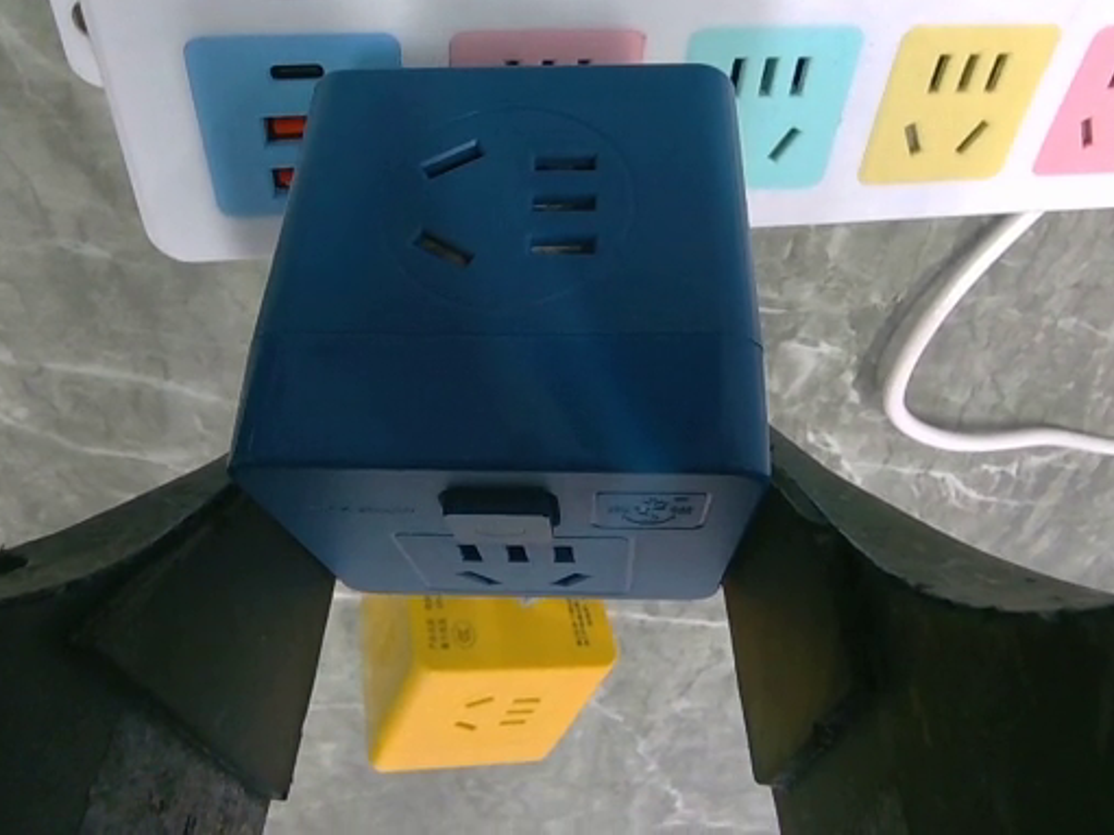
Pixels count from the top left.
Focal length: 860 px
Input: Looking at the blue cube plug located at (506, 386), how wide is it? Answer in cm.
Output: Around 5.6 cm across.
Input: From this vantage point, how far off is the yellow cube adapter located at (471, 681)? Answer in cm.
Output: 22.6 cm, roughly.
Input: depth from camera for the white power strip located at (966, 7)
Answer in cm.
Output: I'd estimate 15.6 cm.
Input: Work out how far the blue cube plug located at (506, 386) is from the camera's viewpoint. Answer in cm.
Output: That's 9.3 cm.
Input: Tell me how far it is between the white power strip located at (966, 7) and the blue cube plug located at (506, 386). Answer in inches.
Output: It's about 4.7 in.
